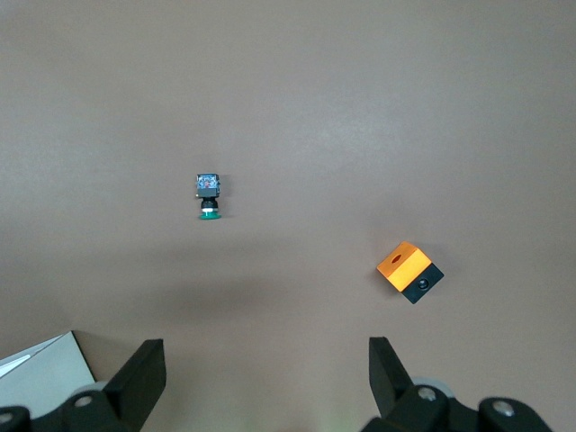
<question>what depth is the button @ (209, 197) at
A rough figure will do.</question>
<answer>about 24 inches</answer>
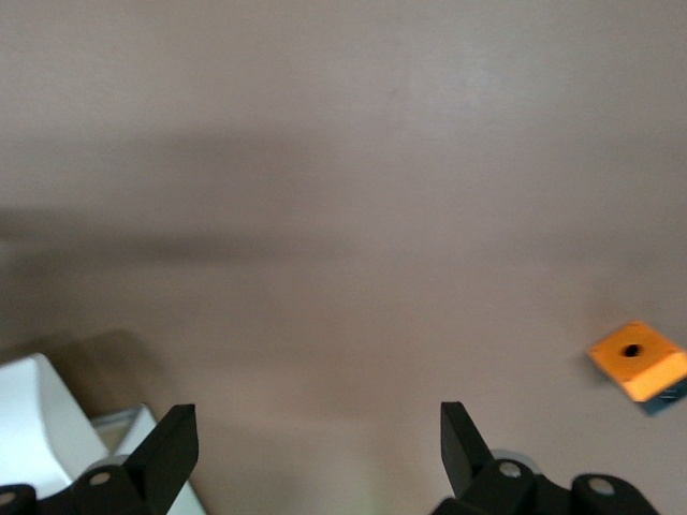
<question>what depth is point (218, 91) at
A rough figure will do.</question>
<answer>about 17 inches</answer>
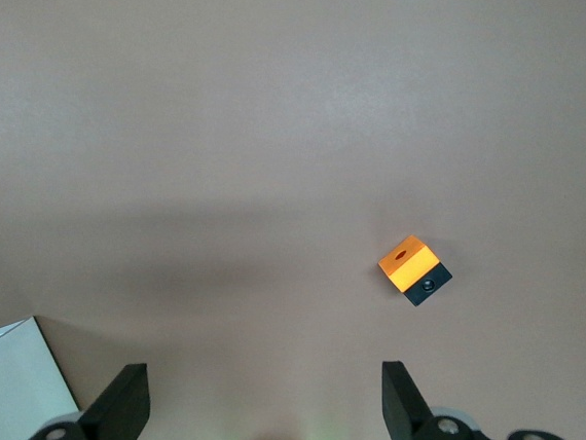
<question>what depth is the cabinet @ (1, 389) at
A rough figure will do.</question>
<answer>about 22 inches</answer>
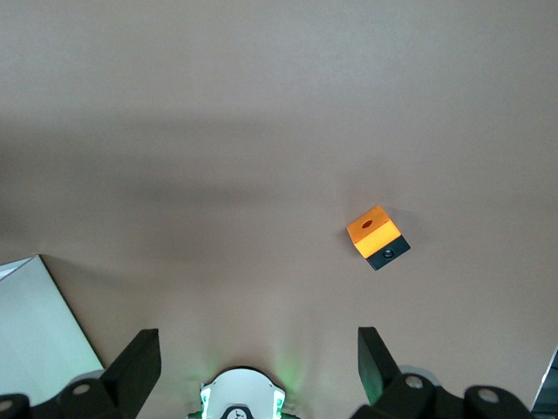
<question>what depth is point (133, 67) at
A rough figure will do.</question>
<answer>about 21 inches</answer>
